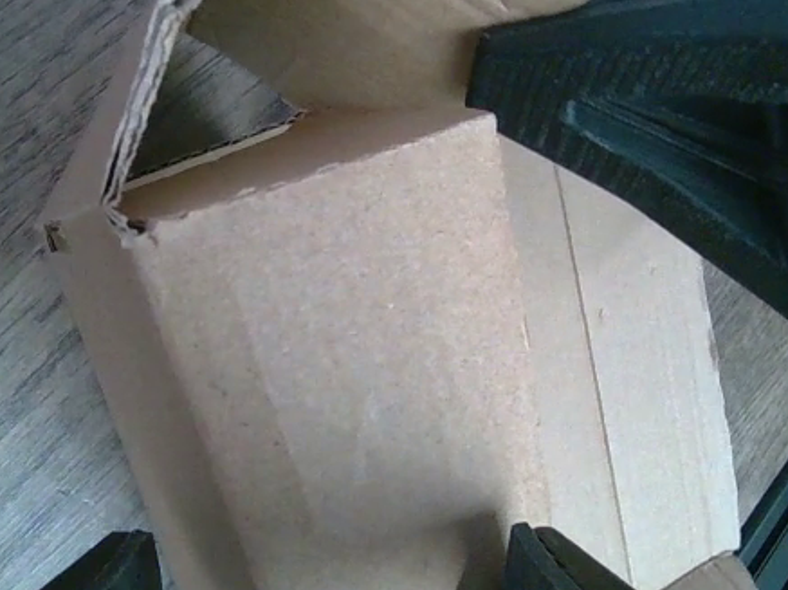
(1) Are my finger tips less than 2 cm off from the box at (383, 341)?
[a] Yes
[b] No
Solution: b
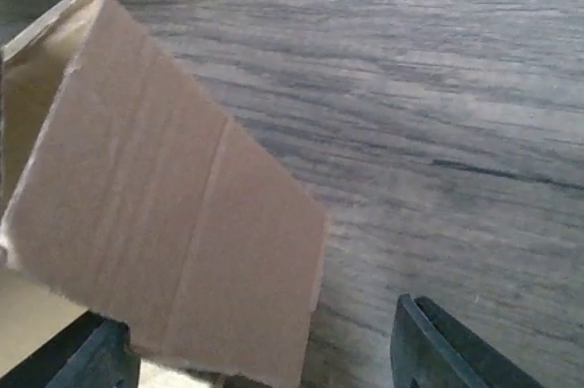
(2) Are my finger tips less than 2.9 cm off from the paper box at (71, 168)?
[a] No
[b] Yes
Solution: a
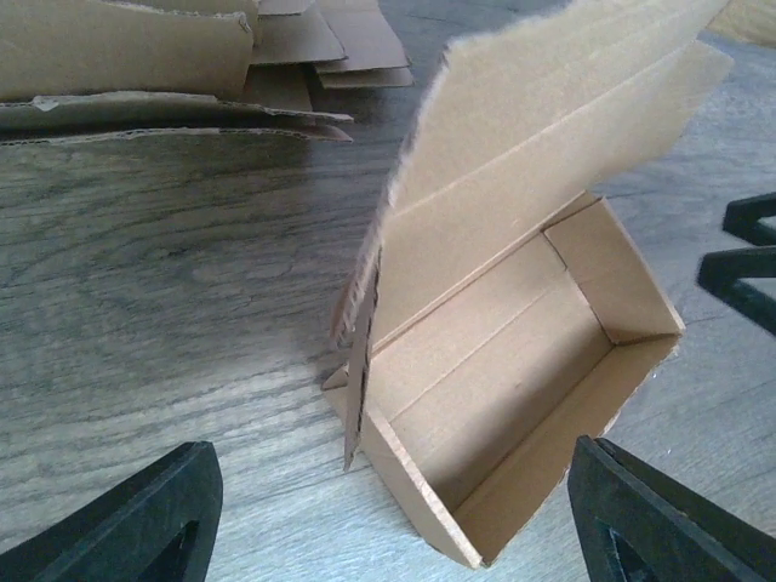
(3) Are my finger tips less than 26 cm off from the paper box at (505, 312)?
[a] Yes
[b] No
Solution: a
